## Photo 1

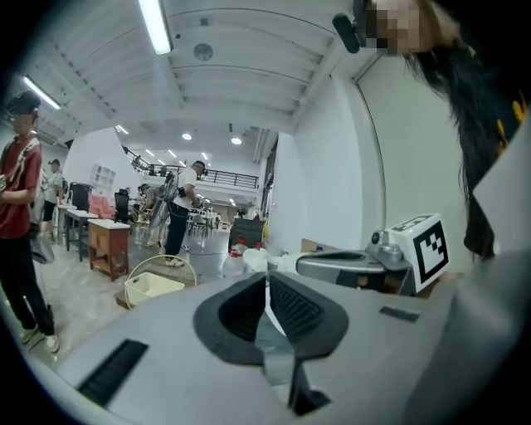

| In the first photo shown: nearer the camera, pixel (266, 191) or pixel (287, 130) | pixel (287, 130) |
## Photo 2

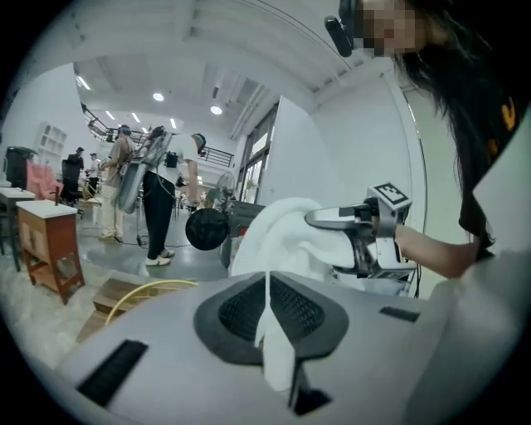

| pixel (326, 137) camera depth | 1.3 m |
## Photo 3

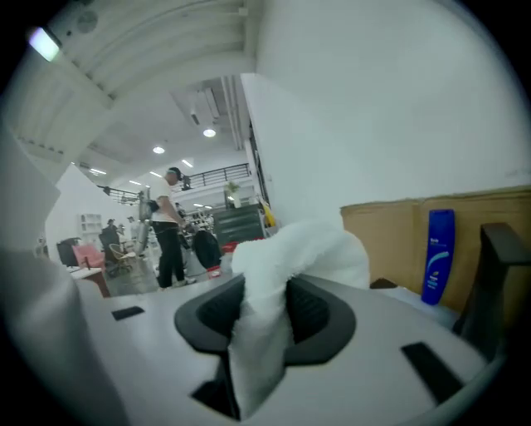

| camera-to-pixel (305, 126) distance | 0.6 m |
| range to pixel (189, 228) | 1.3 m |
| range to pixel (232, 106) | 3.7 m |
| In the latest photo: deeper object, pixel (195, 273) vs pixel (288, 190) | pixel (195, 273) |
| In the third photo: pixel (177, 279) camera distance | 1.4 m |
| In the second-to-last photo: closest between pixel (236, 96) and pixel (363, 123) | pixel (363, 123) |
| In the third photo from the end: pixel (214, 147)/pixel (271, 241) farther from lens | pixel (214, 147) |
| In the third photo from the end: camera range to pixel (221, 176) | 6.9 m |
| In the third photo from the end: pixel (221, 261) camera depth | 2.2 m |
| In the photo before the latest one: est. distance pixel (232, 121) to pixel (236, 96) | 1.7 m |
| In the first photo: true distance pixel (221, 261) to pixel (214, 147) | 6.6 m |
